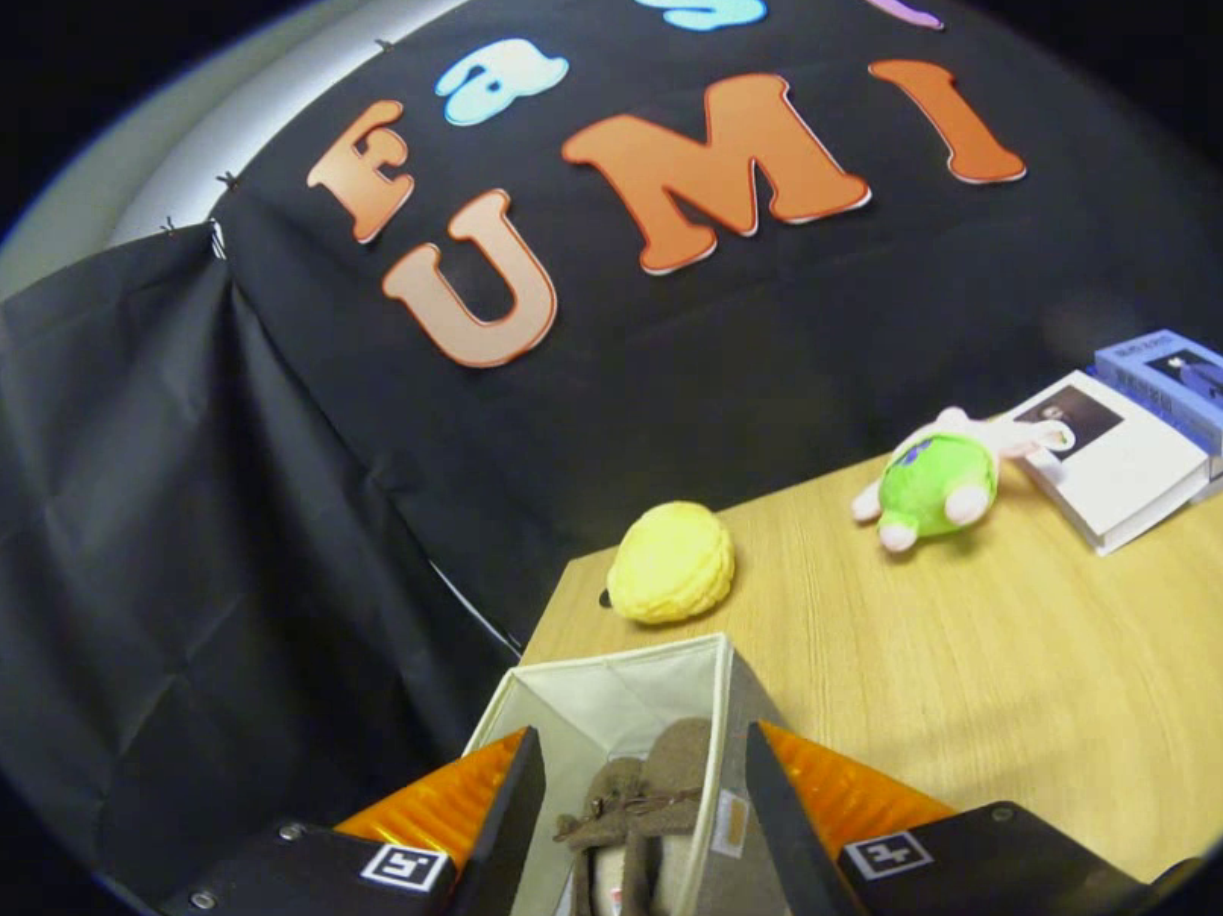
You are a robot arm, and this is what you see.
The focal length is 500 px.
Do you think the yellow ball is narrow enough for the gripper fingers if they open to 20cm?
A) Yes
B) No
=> A
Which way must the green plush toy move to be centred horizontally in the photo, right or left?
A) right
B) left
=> B
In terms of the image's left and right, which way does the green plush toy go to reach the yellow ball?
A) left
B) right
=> A
